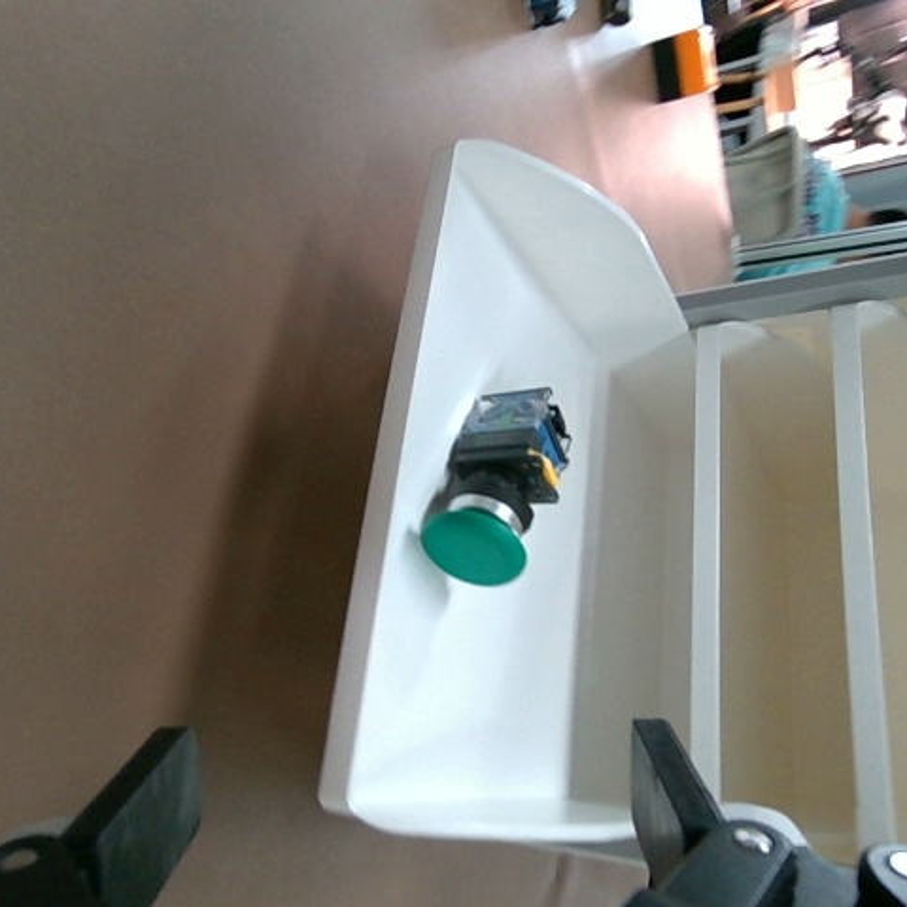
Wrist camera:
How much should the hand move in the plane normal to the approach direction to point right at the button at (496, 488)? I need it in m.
right: 0.021, then up: 0.044
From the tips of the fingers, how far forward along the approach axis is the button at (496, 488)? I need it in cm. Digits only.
10.4
